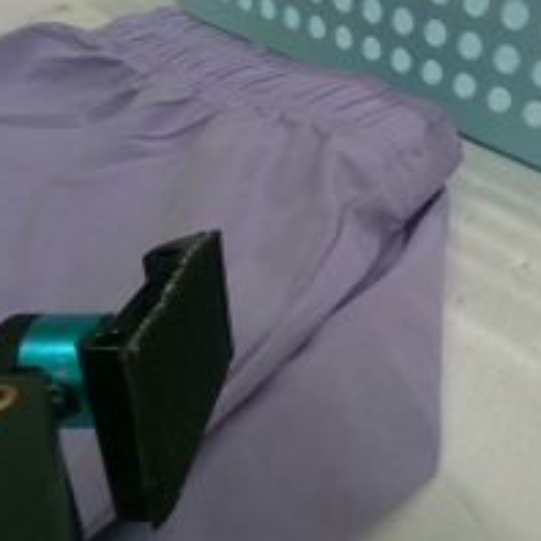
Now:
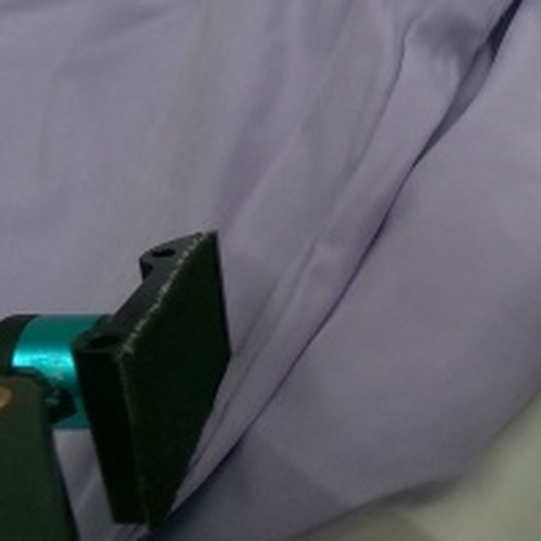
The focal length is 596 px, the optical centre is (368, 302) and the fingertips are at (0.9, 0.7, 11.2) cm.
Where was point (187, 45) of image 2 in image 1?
[164, 185]
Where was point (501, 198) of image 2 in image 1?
[397, 345]
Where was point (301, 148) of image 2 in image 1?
[253, 273]
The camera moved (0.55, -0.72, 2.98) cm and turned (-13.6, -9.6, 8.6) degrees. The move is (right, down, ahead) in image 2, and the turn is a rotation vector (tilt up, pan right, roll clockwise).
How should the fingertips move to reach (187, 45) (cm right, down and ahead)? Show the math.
Same point in image 1: (164, 185)
Lens distortion: small
With the camera's turn undone = (164, 185) rotated by (13.6, 9.6, -8.6) degrees = (234, 64)
Disparity in x = 234 - 187 = 47 px
Pixels from centre = 234 - 368 = -134 px
Depth = (focal length * move right - pixels from centre * move ahead) / disparity = (596 * 0.55 - (-134) * 2.98) / 47 = (327.8 - (-399.32)) / 47 = 727.12 / 47 = 15.5 cm
Right of the camera = (x - centre x) * depth / focal length = (187 - 368) * 15.5 / 596 = -4.7 cm
Down from the camera = (y - centre y) * depth / focal length = (45 - 302) * 15.5 / 596 = -6.7 cm
From the fingertips = (right, down, depth) - fingertips = (-4.7, -6.7, 15.5) - (0.9, 0.7, 11.2) = (-5.6, -7.4, 4.3) cm
Between the fingers? no
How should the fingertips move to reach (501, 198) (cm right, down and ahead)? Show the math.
Same point in image 1: (397, 345)
Lens distortion: small, but the point shifts too little to triangulate reliably
Depth by eye ≈ 11.0 cm
Right of the camera = (x - centre x) * depth / focal length = (501 - 368) * 11.0 / 596 = 2.5 cm
Down from the camera = (y - centre y) * depth / focal length = (198 - 302) * 11.0 / 596 = -1.9 cm
From the fingertips = (right, down, depth) - fingertips = (2.5, -1.9, 11.0) - (0.9, 0.7, 11.2) = (1.6, -2.6, -0.2) cm
Between the fingers? no
